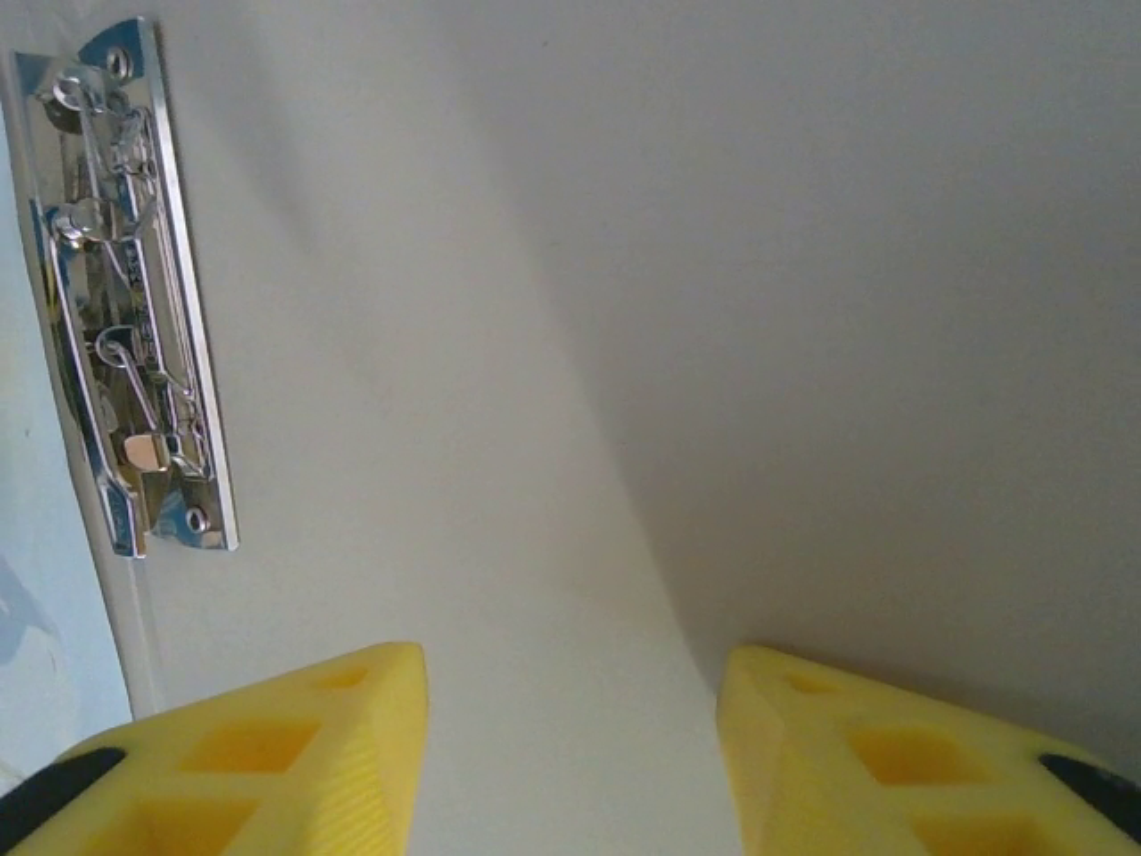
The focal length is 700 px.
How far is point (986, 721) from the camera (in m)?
0.070
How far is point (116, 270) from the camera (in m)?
0.140
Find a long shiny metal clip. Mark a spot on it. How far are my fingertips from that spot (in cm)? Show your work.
Where the fingertips would meet: at (577, 678), depth ≈ 9.4 cm
Long shiny metal clip: at (131, 304), depth ≈ 14.1 cm
Forward = object depth - fingertip depth = 14.1 - 9.4 = 4.7 cm
Right of the fingertips ≈ -9.0 cm
Down from the fingertips ≈ -5.9 cm
Total distance = √(forward² + right² + down²) = √(4.7² + (-9.0)² + (-5.9)²) = 11.7 cm
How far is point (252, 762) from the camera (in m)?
0.072
